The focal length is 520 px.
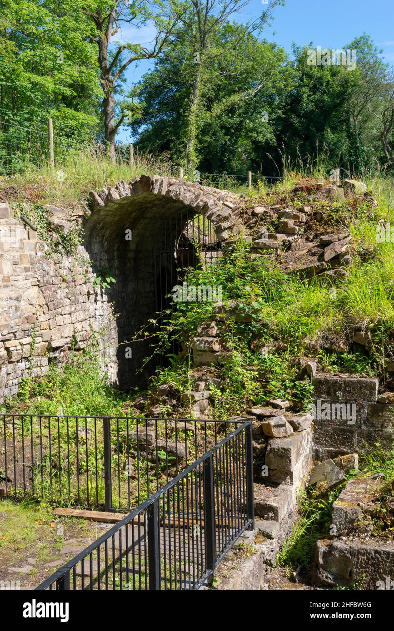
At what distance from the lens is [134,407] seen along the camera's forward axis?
7648 mm

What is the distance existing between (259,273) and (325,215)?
2.20 meters

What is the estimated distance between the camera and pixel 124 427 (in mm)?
7102

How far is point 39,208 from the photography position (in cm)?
878

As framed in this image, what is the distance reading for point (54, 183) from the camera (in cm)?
957

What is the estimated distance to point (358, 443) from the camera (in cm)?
637

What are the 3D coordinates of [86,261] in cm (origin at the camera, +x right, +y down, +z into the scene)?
(-213, -105, 1000)

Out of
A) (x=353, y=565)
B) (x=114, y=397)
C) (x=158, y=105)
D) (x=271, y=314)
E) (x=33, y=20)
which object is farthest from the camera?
(x=158, y=105)

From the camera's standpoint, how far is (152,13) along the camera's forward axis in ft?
81.5

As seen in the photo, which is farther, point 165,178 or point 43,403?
point 165,178

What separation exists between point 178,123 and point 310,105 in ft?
23.2

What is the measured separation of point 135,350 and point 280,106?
2130cm

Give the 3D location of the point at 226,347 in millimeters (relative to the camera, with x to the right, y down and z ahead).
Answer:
(422, 464, 7422)

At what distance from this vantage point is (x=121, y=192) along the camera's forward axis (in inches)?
386

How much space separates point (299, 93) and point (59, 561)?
28.3 metres

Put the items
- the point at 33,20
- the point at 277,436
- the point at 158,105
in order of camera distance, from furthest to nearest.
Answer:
1. the point at 158,105
2. the point at 33,20
3. the point at 277,436

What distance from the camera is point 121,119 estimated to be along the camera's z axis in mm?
24438

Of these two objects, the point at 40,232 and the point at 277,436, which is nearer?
the point at 277,436

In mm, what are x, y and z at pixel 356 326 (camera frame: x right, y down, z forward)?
(2120, 142, 6887)

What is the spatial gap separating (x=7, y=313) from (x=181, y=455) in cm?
341

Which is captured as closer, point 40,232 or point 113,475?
point 113,475

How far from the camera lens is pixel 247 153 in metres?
28.4
